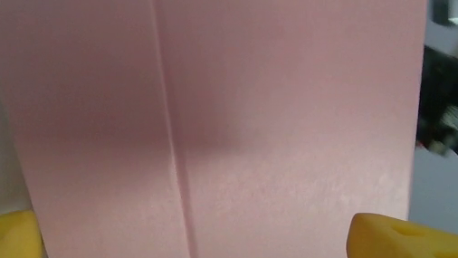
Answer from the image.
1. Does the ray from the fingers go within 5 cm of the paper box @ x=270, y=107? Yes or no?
Yes
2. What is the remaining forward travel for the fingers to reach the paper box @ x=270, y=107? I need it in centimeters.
3.5 cm
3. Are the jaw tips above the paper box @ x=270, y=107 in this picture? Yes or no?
No
